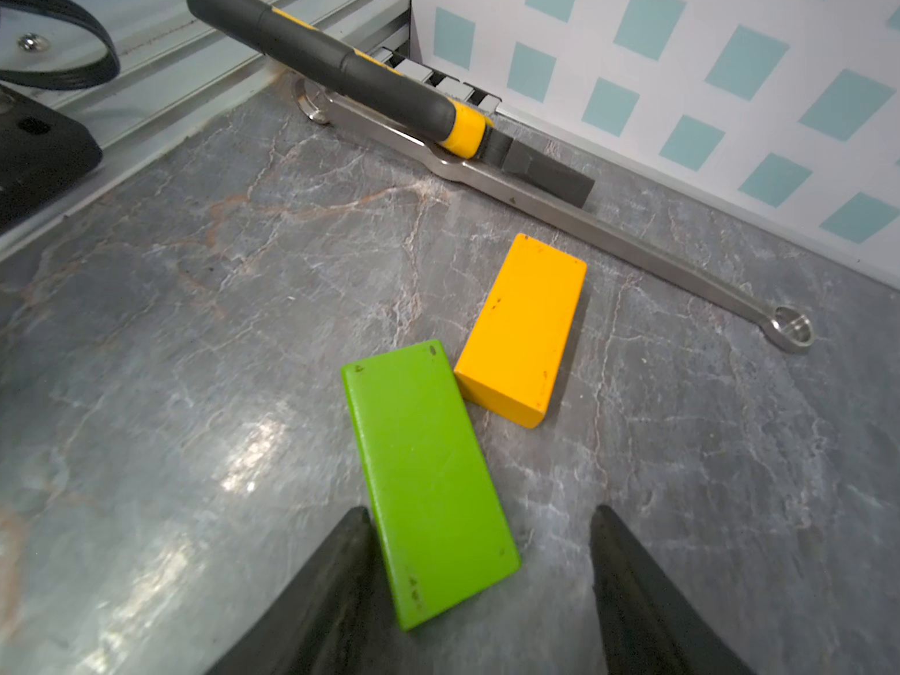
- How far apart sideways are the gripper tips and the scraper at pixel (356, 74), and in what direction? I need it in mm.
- Roughly 50 millimeters left.
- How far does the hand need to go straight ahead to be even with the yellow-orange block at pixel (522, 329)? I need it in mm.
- About 48 millimeters.
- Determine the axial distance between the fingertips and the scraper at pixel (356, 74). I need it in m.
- Approx. 0.110 meters.
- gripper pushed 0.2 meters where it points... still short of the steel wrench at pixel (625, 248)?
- No
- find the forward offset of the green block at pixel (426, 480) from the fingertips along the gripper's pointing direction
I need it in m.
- 0.007 meters along the approach axis.
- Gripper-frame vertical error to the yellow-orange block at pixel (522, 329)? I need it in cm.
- The gripper should go 3.0 centimeters up.
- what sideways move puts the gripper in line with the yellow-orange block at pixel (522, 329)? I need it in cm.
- I'd say 1.2 centimeters right.
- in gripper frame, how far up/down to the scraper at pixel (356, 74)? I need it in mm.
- Shift 100 millimeters up.
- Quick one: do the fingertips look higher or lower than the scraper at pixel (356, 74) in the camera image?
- In the camera image, the fingertips appear lower than the scraper at pixel (356, 74).
